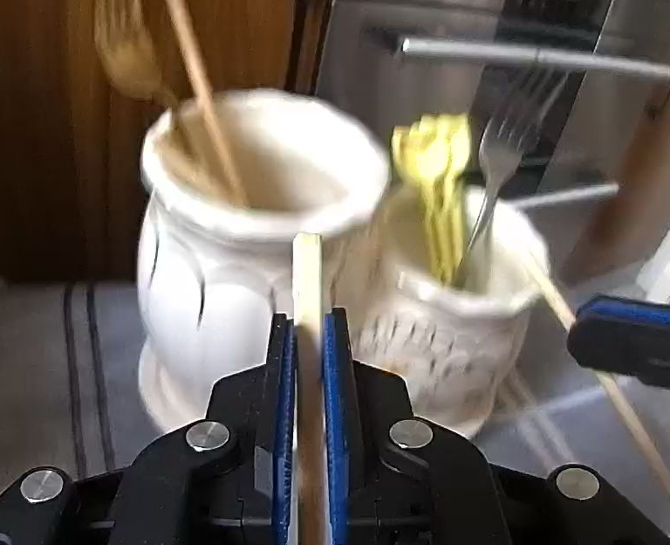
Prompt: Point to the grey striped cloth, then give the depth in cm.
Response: x=25, y=374, 26 cm

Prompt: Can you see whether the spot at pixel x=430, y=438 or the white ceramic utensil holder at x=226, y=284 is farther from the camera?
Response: white ceramic utensil holder at x=226, y=284

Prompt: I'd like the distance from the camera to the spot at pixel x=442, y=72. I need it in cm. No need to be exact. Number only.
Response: 52

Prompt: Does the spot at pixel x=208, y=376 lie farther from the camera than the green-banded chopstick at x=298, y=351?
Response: Not in frame.

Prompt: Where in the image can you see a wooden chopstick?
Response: x=307, y=267

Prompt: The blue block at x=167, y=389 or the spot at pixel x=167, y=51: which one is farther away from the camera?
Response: Can't see any blue block.

